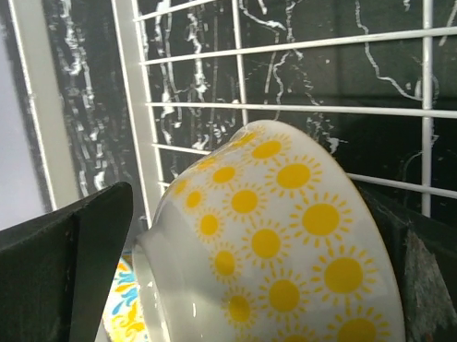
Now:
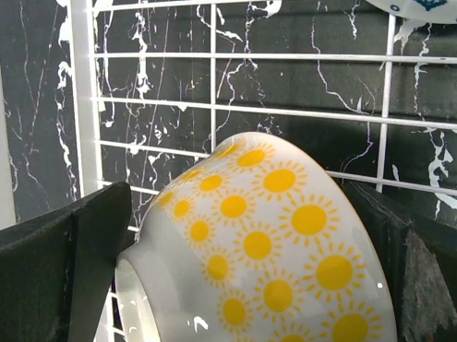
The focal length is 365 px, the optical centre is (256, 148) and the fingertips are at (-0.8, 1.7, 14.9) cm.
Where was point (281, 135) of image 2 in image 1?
[331, 129]
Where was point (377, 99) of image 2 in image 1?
[439, 81]
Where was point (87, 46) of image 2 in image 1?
[137, 55]
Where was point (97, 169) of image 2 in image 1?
[157, 171]
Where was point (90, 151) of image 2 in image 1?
[149, 155]
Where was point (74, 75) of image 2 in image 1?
[127, 83]
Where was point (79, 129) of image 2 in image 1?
[137, 134]
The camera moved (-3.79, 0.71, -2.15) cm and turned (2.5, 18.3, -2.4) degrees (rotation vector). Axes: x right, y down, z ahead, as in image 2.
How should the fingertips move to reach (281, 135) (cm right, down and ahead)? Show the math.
Same point in image 1: (331, 129)
Lens distortion: small
Corrected for the turn = (331, 129) rotated by (-2.5, -18.3, 2.4) degrees = (214, 146)
Parallax in x = 214 - 281 = -67 px
Pixels from centre = 214 - 256 = -42 px
Depth = (focal length × move right - pixels from centre × move ahead) / parallax = (365 × (-3.79) - (-42) × (-2.15)) / (-67) = (-1383.35 - 90.3) / (-67) = -1473.65 / (-67) = 22.0 cm
Right of the camera = (x - centre x) × depth / focal length = (281 - 256) × 22.0 / 365 = 1.5 cm
Down from the camera = (y - centre y) × depth / focal length = (135 - 148) × 22.0 / 365 = -0.8 cm
Offset = (right, down, depth) - fingertips = (1.5, -0.8, 22.0) - (-0.8, 1.7, 14.9) = (2.3, -2.5, 7.1) cm
Is that point where the fingertips would close? no
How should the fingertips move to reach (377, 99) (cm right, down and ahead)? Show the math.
Same point in image 1: (439, 81)
Lens distortion: small
Corrected for the turn = (439, 81) rotated by (-2.5, -18.3, 2.4) degrees = (311, 108)
Parallax in x = 311 - 377 = -66 px
Pixels from centre = 311 - 256 = 55 px
Depth = (focal length × move right - pixels from centre × move ahead) / parallax = (365 × (-3.79) - 55 × (-2.15)) / (-66) = (-1383.35 - (-118.25)) / (-66) = -1265.1 / (-66) = 19.2 cm
Right of the camera = (x - centre x) × depth / focal length = (377 - 256) × 19.2 / 365 = 6.4 cm
Down from the camera = (y - centre y) × depth / focal length = (99 - 148) × 19.2 / 365 = -2.6 cm
Offset = (right, down, depth) - fingertips = (6.4, -2.6, 19.2) - (-0.8, 1.7, 14.9) = (7.2, -4.3, 4.3) cm
Is that point where the fingertips would close? no
